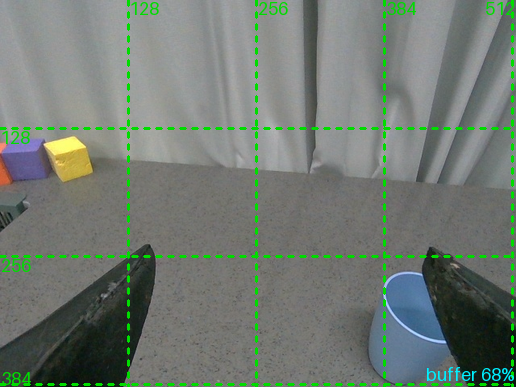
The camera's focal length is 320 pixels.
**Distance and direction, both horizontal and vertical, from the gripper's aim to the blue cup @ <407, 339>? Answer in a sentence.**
The horizontal and vertical correction to target the blue cup @ <407, 339> is 12 cm to the right and 17 cm down.

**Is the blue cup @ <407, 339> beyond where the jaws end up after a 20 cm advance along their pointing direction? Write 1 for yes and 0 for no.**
0

